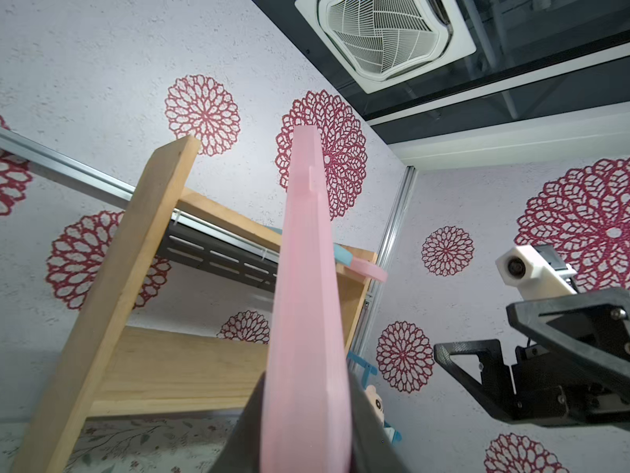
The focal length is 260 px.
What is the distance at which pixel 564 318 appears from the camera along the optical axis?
0.198 m

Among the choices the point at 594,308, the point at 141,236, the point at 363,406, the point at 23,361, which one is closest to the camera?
the point at 363,406

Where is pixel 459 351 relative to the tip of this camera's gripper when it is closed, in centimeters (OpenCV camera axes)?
(14.0, 5.5, 16.2)

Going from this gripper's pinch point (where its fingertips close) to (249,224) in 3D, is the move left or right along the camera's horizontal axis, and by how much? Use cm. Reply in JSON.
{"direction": "left", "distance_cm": 8.5}

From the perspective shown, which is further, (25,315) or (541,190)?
(541,190)

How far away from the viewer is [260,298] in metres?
0.770

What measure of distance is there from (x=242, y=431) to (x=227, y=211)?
0.269 metres

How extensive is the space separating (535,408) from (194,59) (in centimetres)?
75.2

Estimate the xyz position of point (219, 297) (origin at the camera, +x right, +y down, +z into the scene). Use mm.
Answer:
(-251, 150, 695)

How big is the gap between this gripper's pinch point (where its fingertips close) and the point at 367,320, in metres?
0.961

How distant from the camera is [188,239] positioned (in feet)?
1.843

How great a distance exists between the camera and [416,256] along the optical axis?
978 mm

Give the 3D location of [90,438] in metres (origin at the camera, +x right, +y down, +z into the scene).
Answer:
(-0.381, 0.322, 0.449)

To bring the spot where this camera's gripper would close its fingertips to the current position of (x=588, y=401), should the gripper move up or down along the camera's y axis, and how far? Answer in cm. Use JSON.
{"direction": "down", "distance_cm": 7.0}

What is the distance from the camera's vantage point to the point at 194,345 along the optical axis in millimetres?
470

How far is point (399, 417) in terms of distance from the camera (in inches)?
33.55

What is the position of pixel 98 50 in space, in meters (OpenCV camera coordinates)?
(-0.400, -0.323, 0.484)

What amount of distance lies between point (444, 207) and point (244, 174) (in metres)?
0.716

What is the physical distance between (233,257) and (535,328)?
56.8cm

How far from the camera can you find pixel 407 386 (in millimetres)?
864

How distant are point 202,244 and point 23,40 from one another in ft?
1.412

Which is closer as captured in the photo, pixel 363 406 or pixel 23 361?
pixel 363 406

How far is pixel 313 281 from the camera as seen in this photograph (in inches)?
2.94

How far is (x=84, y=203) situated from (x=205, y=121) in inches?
11.24

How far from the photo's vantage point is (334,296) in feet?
0.244

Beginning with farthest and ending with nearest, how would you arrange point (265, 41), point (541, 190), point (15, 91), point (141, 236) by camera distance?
point (541, 190) > point (265, 41) > point (15, 91) > point (141, 236)

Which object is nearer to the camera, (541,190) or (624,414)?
(624,414)
